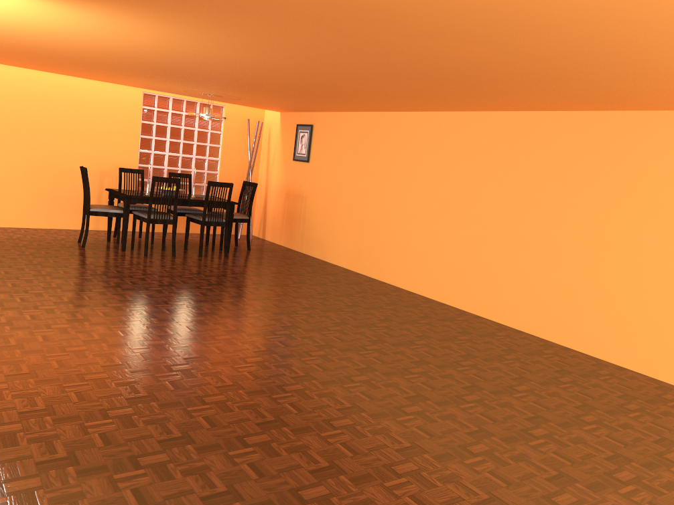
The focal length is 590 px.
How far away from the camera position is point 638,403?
11.0ft

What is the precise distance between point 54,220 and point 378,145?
3.84 metres

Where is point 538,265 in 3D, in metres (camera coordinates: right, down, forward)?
(1.56, 0.10, 4.58)

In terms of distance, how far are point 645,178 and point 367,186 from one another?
2.94 m

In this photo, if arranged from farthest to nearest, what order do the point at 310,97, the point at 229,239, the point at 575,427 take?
the point at 229,239 > the point at 310,97 > the point at 575,427

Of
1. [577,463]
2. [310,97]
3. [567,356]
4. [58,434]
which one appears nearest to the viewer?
[58,434]

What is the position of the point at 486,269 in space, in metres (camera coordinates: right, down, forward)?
(1.25, 0.14, 5.00)

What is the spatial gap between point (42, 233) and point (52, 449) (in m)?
4.97

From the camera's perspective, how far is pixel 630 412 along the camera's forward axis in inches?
125

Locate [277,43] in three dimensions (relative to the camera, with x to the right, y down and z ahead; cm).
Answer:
(-31, -110, 312)

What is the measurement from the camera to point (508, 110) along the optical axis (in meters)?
4.75

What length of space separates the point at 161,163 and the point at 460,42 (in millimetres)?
5605

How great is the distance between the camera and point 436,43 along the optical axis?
2694mm

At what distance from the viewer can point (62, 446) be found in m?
2.15

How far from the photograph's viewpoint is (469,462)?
7.88 feet

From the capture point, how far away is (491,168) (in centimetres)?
496

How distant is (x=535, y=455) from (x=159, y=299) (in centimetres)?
285

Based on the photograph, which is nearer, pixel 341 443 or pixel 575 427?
pixel 341 443

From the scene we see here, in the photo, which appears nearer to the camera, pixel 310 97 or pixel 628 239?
pixel 628 239

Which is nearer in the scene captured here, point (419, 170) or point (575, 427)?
point (575, 427)

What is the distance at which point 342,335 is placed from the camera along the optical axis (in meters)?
3.98

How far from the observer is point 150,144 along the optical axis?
7.36 metres

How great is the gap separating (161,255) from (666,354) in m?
4.56
